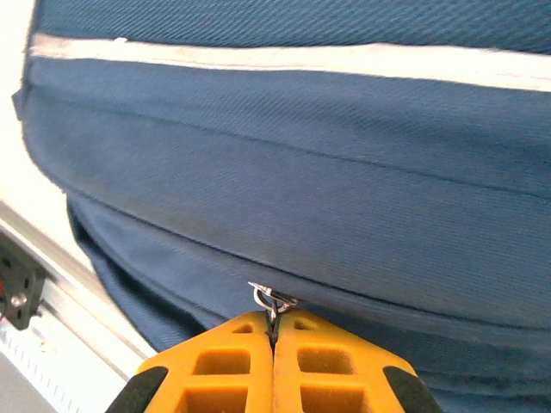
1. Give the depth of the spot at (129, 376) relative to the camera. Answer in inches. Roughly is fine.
Approx. 11 inches
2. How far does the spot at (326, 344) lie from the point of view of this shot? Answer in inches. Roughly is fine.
Approx. 3 inches
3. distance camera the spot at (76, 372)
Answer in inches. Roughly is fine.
Approx. 12 inches
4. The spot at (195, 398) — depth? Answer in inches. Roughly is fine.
Approx. 2 inches
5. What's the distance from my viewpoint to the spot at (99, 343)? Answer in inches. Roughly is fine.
Approx. 11 inches
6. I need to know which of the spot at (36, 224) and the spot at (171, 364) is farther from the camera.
The spot at (36, 224)
